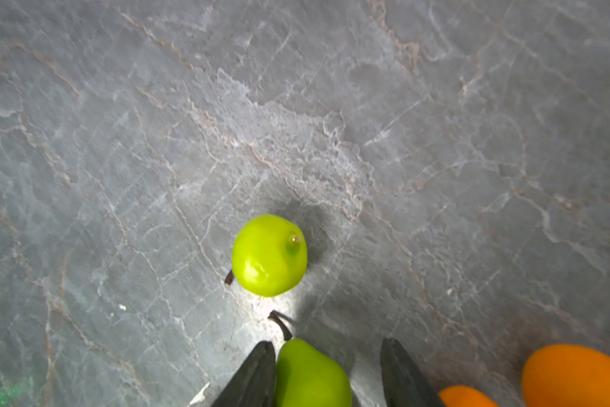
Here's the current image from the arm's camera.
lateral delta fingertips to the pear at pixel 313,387 Left 0.2 inches
